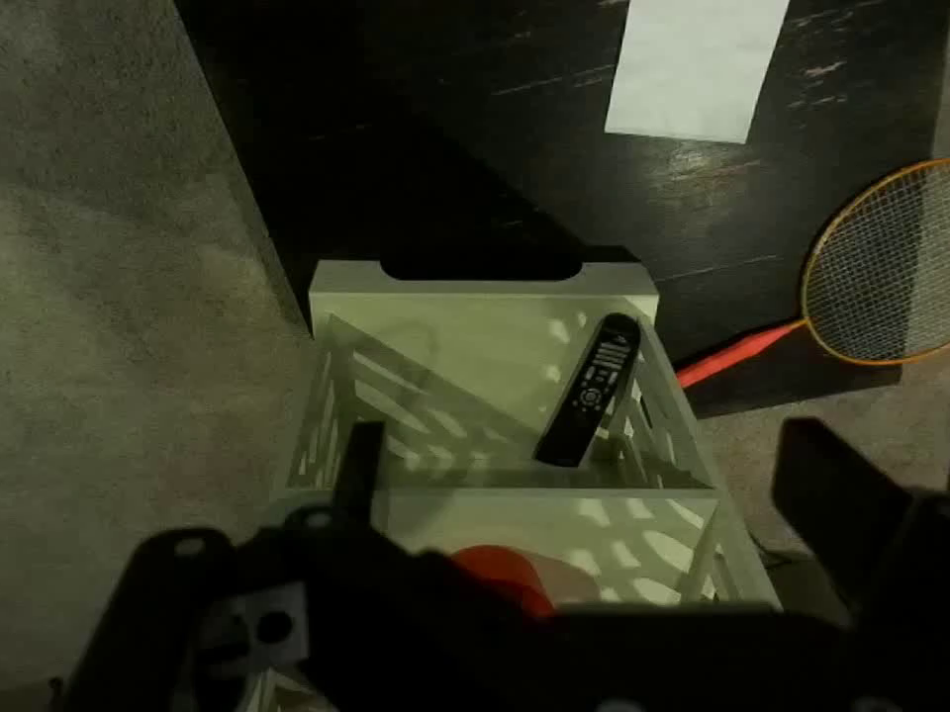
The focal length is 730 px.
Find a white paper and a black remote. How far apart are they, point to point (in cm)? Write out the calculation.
White paper: pixel (696, 52), depth ≈ 79.8 cm
Black remote: pixel (604, 369), depth ≈ 88.2 cm
Offset in the image plane ≈ 35.9 cm
Depth offset = 88.2 - 79.8 = 8.4 cm
Distance = √(offset in the image plane² + depth offset²) = √(35.9² + 8.4²) = 36.9 cm
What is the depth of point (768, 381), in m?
1.059
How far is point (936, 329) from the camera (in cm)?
102.7
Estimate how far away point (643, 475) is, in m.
0.816
